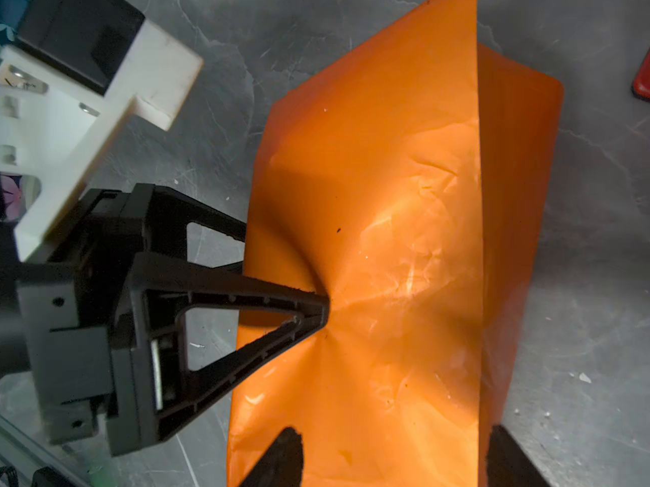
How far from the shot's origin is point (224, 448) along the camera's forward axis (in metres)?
0.302

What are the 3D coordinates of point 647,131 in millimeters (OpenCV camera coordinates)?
(168, -55, 151)

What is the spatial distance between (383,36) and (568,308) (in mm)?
159

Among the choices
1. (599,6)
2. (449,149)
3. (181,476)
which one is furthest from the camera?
(181,476)

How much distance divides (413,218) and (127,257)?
0.407 feet

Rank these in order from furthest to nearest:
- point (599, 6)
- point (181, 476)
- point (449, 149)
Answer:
1. point (181, 476)
2. point (599, 6)
3. point (449, 149)

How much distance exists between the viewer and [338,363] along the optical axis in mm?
158

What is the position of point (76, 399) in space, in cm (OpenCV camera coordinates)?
(-8.3, 5.1, 13.2)

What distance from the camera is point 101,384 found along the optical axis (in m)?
0.131

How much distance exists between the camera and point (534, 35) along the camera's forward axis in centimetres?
18.4

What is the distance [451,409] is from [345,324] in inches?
2.29

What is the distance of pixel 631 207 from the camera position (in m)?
0.152

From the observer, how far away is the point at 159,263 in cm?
13.2

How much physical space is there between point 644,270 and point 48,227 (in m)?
0.259

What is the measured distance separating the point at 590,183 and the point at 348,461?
18.1cm

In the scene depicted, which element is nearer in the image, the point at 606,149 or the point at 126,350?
the point at 126,350

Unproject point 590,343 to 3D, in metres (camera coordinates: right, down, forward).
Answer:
(0.143, 0.051, 0.159)

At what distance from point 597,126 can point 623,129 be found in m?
0.012

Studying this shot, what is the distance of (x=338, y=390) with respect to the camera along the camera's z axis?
15.6cm

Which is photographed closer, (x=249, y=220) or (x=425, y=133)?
(x=425, y=133)

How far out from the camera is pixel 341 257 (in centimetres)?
15.7

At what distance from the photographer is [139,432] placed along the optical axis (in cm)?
13.4
